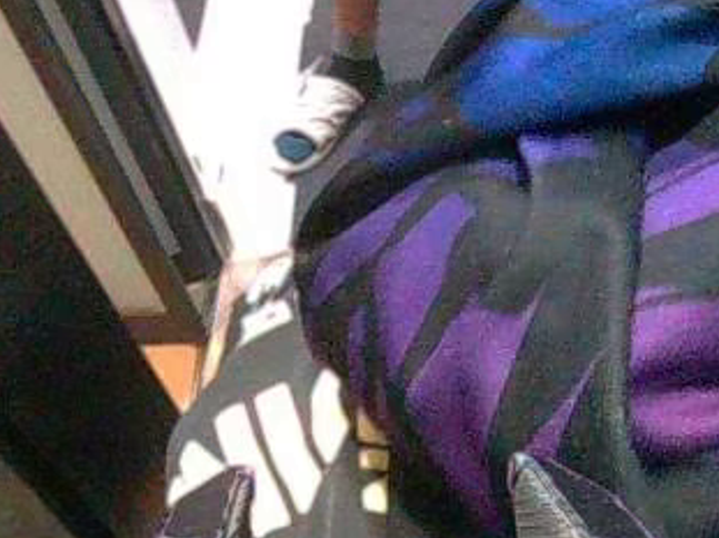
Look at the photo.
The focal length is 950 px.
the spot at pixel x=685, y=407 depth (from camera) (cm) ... 14.6
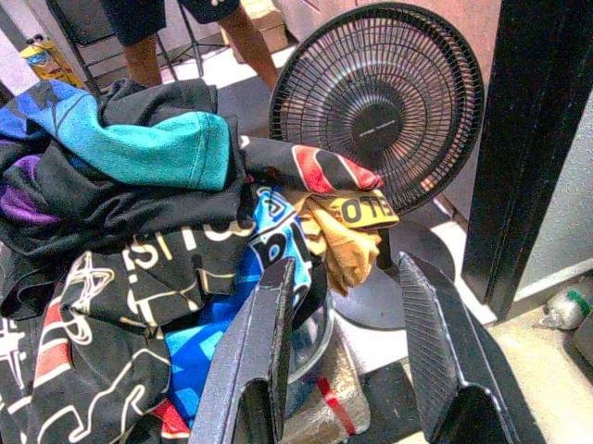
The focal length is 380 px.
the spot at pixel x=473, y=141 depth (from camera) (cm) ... 60.1
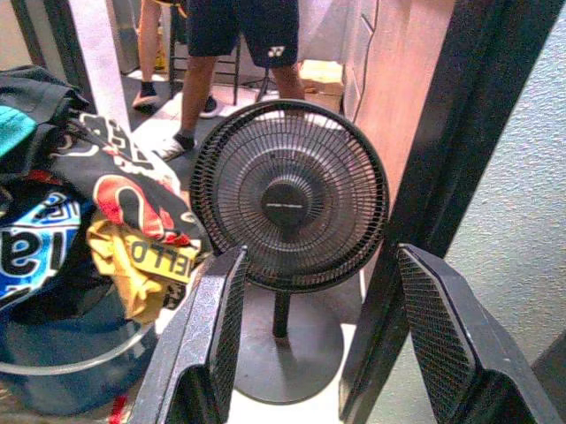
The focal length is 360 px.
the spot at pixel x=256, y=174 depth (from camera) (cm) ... 59.0
